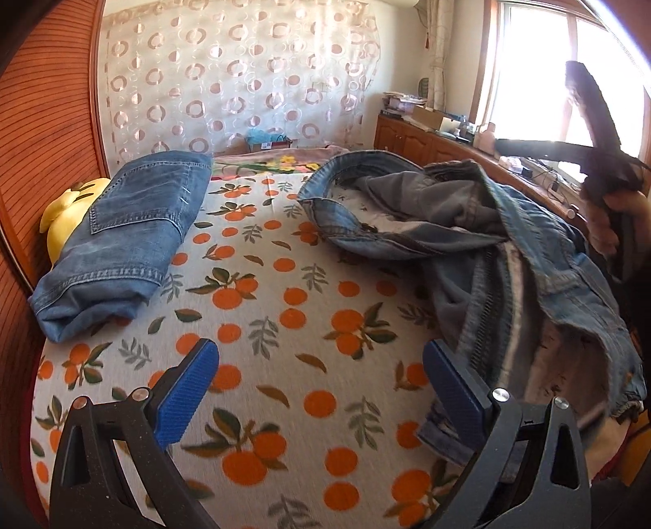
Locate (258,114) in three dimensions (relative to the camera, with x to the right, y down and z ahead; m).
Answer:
(-0.474, -1.224, 1.607)

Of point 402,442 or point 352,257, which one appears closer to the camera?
point 402,442

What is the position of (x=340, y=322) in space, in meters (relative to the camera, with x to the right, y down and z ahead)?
(0.017, 0.040, 0.202)

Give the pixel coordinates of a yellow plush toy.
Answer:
(69,212)

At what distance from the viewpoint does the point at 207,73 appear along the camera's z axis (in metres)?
1.226

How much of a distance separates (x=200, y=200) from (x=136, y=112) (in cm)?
187.6

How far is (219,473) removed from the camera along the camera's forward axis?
4.04 inches

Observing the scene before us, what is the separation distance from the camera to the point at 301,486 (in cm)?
10.5

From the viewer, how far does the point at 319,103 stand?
1666 mm

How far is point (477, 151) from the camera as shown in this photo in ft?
4.013

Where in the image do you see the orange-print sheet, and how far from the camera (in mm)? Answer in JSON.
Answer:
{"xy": [285, 309], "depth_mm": 206}

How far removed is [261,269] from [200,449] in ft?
0.556

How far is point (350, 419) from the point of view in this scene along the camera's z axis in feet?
0.465

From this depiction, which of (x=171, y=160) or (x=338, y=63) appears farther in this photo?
(x=338, y=63)

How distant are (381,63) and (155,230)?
2.292 m

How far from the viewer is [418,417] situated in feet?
0.466

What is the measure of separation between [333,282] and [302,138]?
1.948 meters

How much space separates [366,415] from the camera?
0.144m
